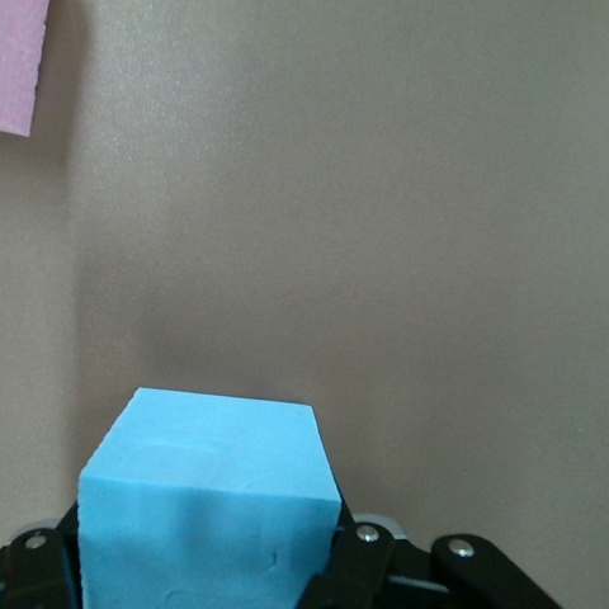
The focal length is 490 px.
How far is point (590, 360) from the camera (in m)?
0.169
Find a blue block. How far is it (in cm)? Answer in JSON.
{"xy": [208, 500], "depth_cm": 11.0}
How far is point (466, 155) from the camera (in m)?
0.158
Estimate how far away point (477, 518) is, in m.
0.178
